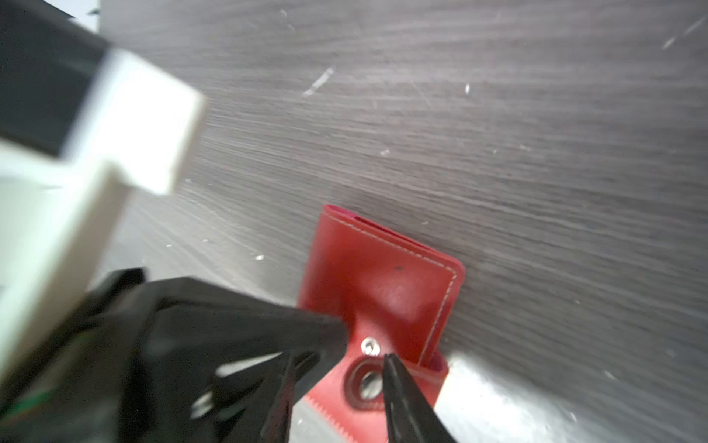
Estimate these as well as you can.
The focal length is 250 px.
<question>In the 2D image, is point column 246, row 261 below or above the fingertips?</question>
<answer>above</answer>
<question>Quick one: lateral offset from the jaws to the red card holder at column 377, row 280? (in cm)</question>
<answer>right 1.4 cm</answer>
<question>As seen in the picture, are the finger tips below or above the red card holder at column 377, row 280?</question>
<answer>below</answer>
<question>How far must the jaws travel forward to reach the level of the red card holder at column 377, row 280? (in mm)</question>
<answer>approx. 27 mm</answer>
